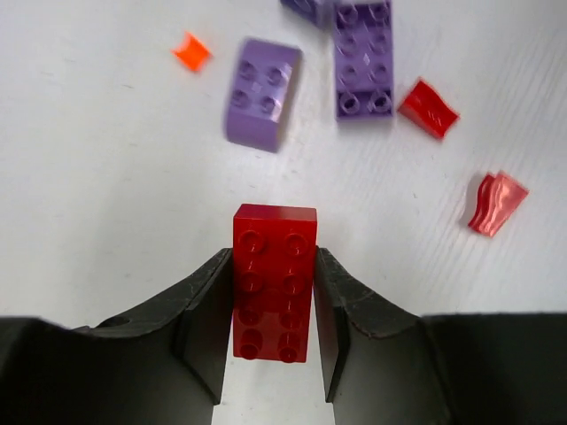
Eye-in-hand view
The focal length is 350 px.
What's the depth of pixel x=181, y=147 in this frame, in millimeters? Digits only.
223
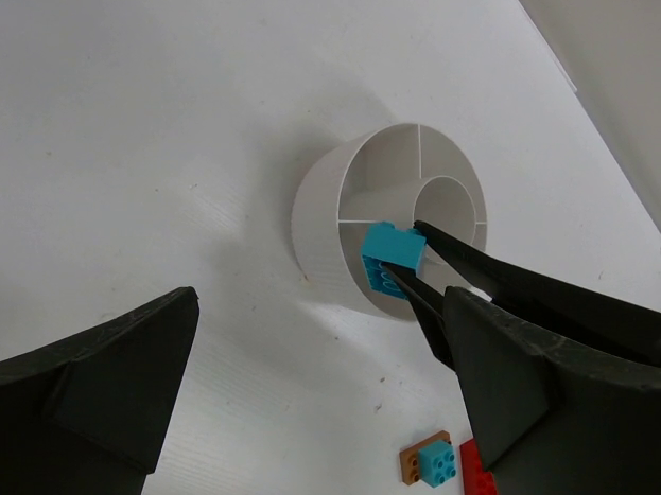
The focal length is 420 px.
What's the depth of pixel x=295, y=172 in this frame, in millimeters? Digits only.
359
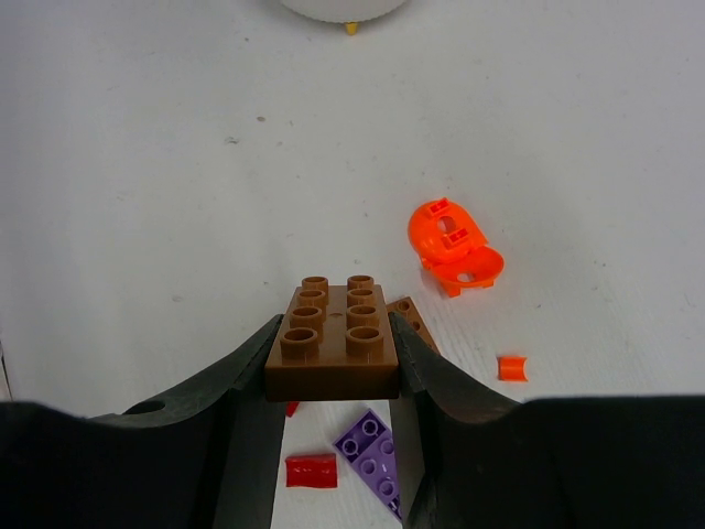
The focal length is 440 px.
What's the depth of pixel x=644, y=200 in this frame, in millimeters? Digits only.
325
